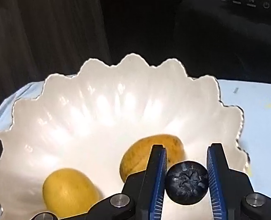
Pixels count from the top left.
Question: Which would the camera see as farther away: the yellow fruit @ column 70, row 192 or pixel column 42, row 107?
Answer: pixel column 42, row 107

Question: Would the blueberry @ column 186, row 182 be farther from the viewpoint than pixel column 154, row 212? Return a boolean.
Answer: true

Question: Is the distance from the camera to pixel column 1, row 218 greater than the distance to pixel column 14, row 87? Return a boolean.
Answer: false

Question: depth from camera for pixel column 137, row 56
I need it in inches.
Answer: 13.9 in

